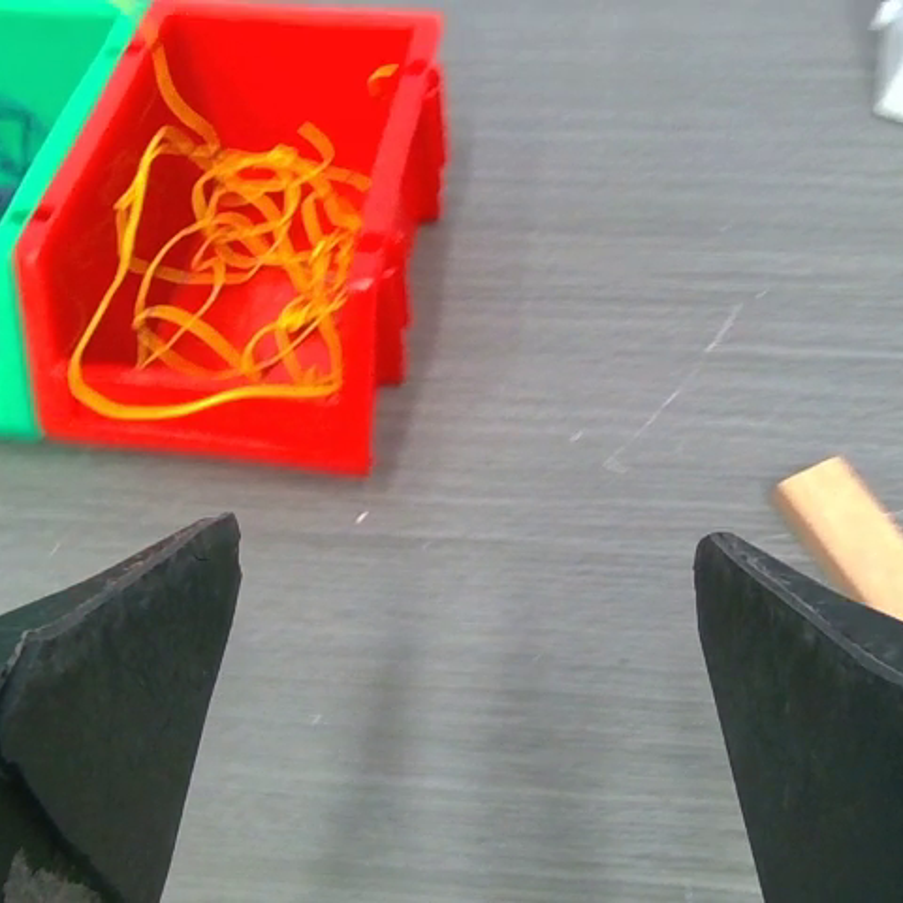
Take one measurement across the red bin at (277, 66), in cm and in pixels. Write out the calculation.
Physical span ≈ 12.6 cm
Edge pixels: (42, 202), (410, 246)
Span in pixels = √((410 − 42)² + (246 − 202)²) = 371 px
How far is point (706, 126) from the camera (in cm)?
39.3
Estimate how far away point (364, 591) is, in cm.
28.5
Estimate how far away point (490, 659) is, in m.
0.272
